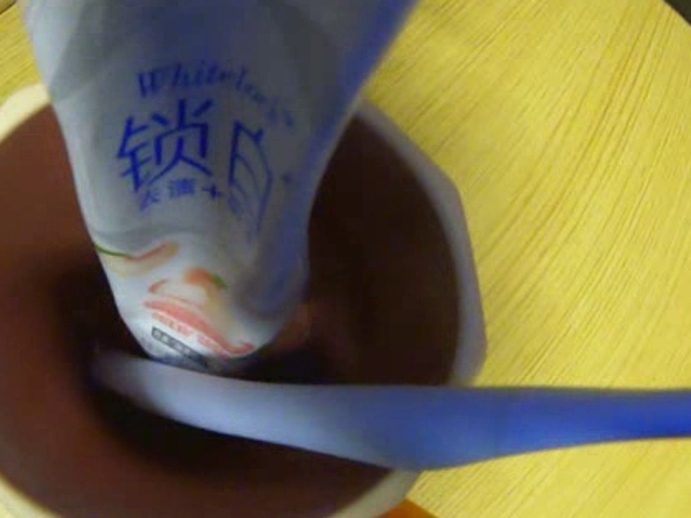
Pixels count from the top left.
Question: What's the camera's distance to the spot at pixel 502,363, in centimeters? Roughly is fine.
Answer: Roughly 17 cm.

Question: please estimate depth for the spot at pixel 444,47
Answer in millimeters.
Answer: It's roughly 200 mm from the lens.

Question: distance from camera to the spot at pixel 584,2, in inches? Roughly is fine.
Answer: Roughly 9 in.

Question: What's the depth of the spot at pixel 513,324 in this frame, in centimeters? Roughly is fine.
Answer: 18 cm, roughly.

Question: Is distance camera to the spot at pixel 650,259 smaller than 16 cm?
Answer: No

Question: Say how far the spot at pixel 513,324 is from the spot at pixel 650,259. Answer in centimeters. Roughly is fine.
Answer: Roughly 8 cm.

